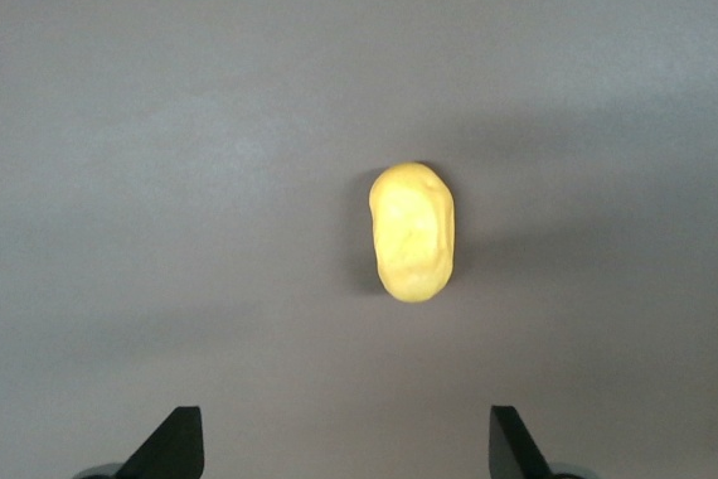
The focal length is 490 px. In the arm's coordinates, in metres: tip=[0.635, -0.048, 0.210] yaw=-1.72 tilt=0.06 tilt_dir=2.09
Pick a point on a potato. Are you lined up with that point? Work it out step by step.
Potato: pixel (408, 198)
Spot straight below the gripper: (378, 302)
Offset right in the image ≈ 0.023 m
Offset up in the image ≈ 0.077 m
Image right, in the arm's axes = (cos(yaw), sin(yaw)) = (cos(-1.72), sin(-1.72)) = (-0.149, -0.989)
Image up, in the arm's axes = (-sin(yaw), cos(yaw)) = (0.989, -0.149)
Move = offset right × image right + offset up × image up = 0.023 × (-0.149, -0.989) + 0.077 × (0.989, -0.149) = (0.073, -0.034) m
Target = tip + move = (0.635, -0.048) + (0.073, -0.034) = (0.708, -0.082) m
Length of the move = √(0.073² + (-0.034)²) = 0.081 m
Lined up (within 0.02 m)? 0.081 ≥ 0.02, so no
